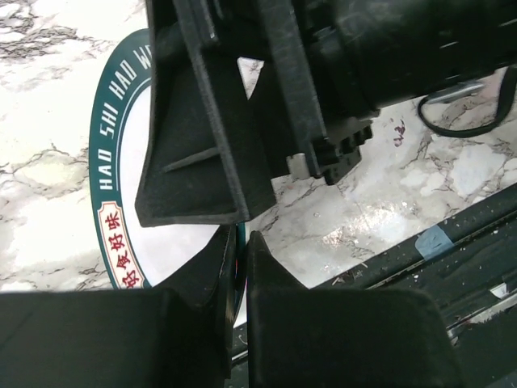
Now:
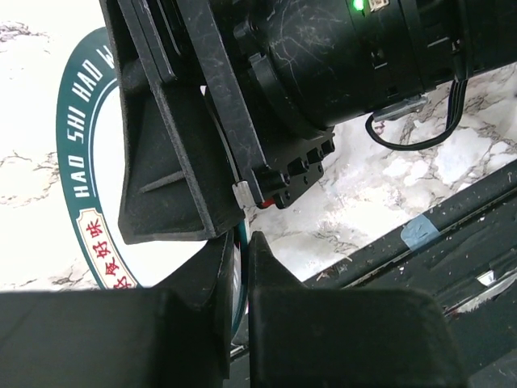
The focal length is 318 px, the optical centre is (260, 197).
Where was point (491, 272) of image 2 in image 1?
[504, 285]
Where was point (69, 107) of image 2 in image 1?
[105, 103]
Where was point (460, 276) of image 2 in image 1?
[474, 288]
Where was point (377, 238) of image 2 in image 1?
[392, 246]
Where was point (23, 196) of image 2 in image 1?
[57, 187]
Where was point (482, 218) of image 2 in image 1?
[496, 231]
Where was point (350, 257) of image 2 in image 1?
[365, 263]
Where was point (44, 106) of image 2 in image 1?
[83, 104]
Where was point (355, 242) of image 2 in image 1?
[371, 248]
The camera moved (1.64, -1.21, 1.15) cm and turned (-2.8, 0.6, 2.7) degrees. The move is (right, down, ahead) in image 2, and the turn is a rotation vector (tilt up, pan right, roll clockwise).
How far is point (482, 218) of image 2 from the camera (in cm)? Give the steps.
Same point in image 1: (496, 231)
Lens distortion: small
Corrected for the turn = (496, 231) rotated by (2.8, -0.6, -2.7) degrees = (491, 204)
Parallax in y = 204 − 218 = -14 px
Pixels from centre = 204 − 197 = 7 px
Depth = (focal length × move down − pixels from centre × move ahead) / parallax = (318 × (-1.21) − 7 × 1.15) / (-14) = (-384.78 − 8.05) / (-14) = -392.83 / (-14) = 28.1 cm
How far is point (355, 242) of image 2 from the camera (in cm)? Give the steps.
Same point in image 1: (371, 248)
Lens distortion: small
Corrected for the turn = (371, 248) rotated by (2.8, -0.6, -2.7) degrees = (368, 227)
Parallax in y = 227 − 242 = -15 px
Pixels from centre = 227 − 197 = 30 px
Depth = (focal length × move down − pixels from centre × move ahead) / parallax = (318 × (-1.21) − 30 × 1.15) / (-15) = (-384.78 − 34.5) / (-15) = -419.28 / (-15) = 28.0 cm
